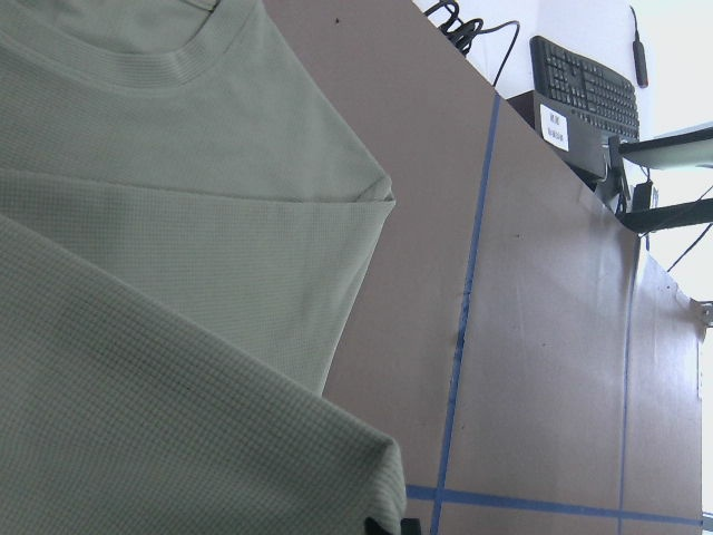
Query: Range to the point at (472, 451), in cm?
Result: 46.9 cm from the camera.
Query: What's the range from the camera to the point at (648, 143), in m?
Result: That's 0.692 m.
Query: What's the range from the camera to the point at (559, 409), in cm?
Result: 59.2 cm from the camera.
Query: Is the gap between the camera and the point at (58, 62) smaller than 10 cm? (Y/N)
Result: N
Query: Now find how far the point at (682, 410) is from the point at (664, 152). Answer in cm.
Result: 48.7 cm or so.
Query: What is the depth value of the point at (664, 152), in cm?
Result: About 68.9 cm.
